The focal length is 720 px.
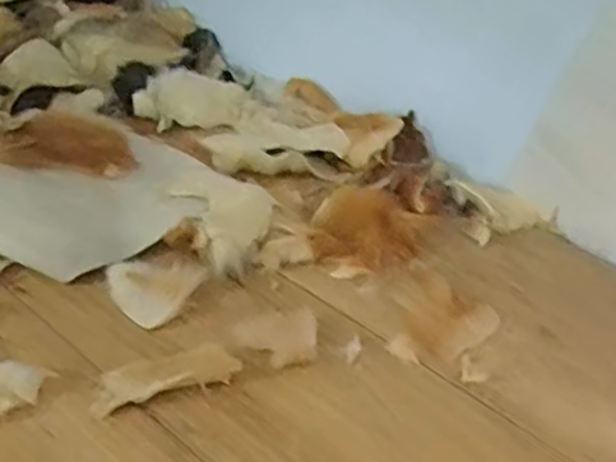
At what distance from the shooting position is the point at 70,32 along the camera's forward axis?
1151 millimetres

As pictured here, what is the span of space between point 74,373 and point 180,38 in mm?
738

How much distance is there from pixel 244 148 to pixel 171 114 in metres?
0.19

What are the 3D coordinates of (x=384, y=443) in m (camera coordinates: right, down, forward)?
(0.064, 0.177, 0.598)

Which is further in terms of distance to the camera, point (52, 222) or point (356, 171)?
point (356, 171)

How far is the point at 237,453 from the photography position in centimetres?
58.5

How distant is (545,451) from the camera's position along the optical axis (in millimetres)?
606

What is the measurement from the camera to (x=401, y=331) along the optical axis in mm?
706

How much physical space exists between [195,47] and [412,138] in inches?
17.35

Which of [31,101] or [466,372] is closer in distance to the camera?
[466,372]

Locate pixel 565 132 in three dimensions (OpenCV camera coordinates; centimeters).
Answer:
(31.6, -12.1, 87.1)

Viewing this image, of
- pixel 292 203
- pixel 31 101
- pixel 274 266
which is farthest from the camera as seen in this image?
pixel 31 101

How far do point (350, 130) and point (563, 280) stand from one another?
13.07 inches

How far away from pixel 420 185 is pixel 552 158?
17.1 cm

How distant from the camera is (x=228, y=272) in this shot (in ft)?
2.44

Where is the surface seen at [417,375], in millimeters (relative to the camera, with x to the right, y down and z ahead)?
(101, 134, 661)

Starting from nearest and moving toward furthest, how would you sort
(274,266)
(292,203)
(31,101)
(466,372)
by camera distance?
(466,372)
(274,266)
(292,203)
(31,101)

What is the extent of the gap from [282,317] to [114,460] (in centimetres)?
20.8

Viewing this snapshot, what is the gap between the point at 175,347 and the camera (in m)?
0.67

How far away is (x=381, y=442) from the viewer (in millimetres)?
599

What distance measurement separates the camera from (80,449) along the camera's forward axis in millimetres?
579

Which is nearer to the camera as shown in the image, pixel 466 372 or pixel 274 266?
pixel 466 372

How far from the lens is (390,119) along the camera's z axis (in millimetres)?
977
